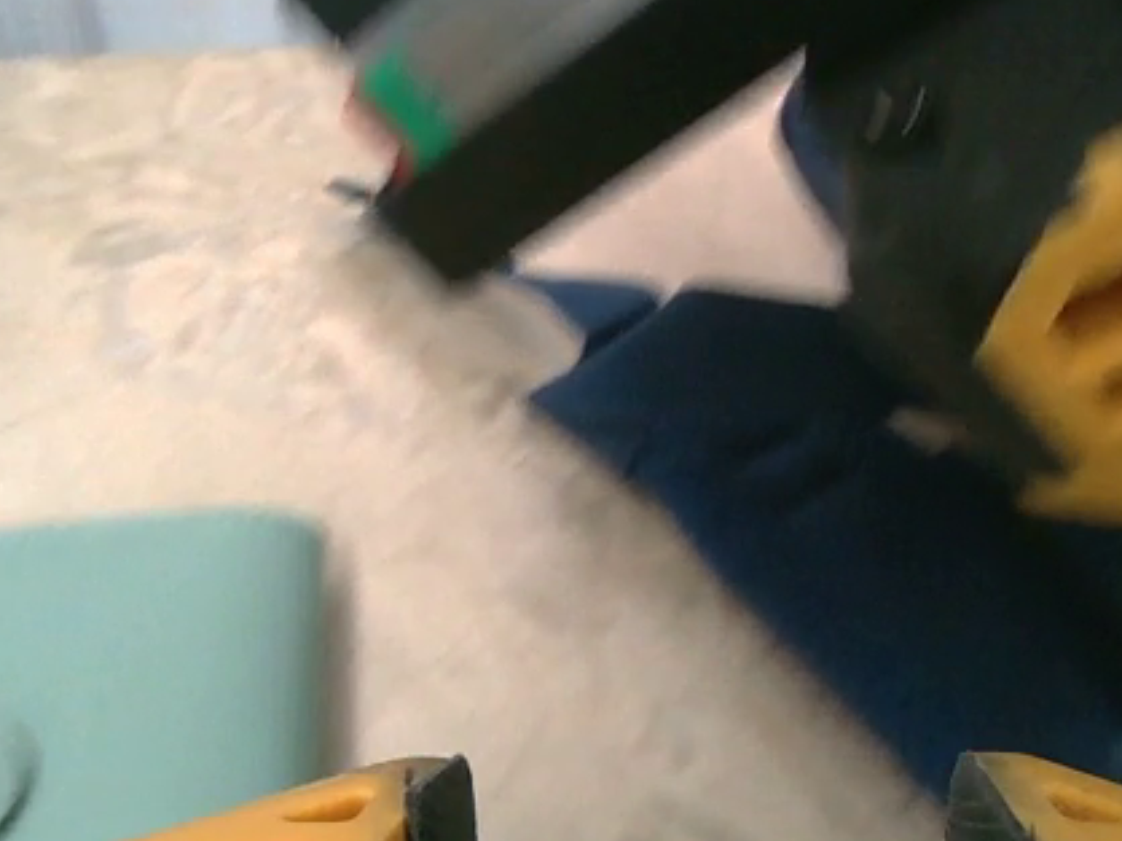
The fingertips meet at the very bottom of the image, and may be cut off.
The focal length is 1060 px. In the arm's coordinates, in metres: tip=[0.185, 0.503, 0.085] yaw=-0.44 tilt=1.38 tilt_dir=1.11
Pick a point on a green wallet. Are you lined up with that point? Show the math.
Green wallet: pixel (68, 646)
Going straight down, the gripper lands: below the picture
Gap right in the picture ≈ -0.092 m
Gap up in the picture ≈ 0.050 m
Picture right, in the arm's axes = (cos(yaw), sin(yaw)) = (cos(-0.44), sin(-0.44)) = (0.905, -0.426)
Picture up, in the arm's axes = (-sin(yaw), cos(yaw)) = (0.426, 0.905)
Move = gap right * picture right + gap up * picture up = -0.092 * (0.905, -0.426) + 0.050 * (0.426, 0.905) = (-0.062, 0.084) m
Target = tip + move = (0.185, 0.503) + (-0.062, 0.084) = (0.123, 0.587) m
Distance to move = sqrt((-0.062)^2 + 0.084^2) = 0.104 m
Lined up (within 0.02 m)? 0.104 >= 0.02, so no
